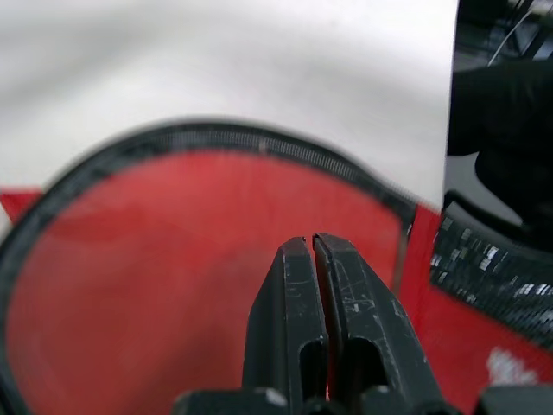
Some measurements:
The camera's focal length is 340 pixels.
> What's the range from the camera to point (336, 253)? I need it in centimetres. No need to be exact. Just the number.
8
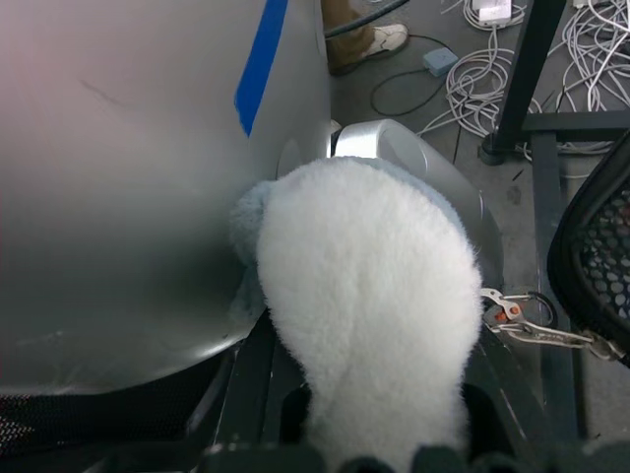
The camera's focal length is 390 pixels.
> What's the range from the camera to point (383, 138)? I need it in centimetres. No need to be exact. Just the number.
27
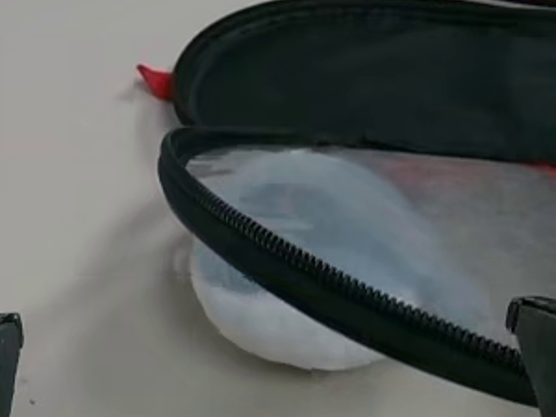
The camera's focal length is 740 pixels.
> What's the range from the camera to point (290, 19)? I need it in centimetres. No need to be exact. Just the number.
37
